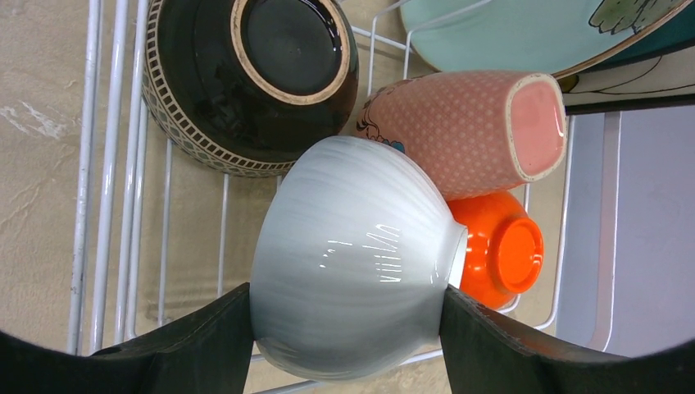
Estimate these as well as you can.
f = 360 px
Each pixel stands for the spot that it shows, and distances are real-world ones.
distance from the point at <517, 277> to the point at <305, 341> is roughly 17.8 cm
The distance between the lens and the point at <517, 277> is 24.1 cm.
The range from the camera to the point at <305, 341> is 11.7 cm.
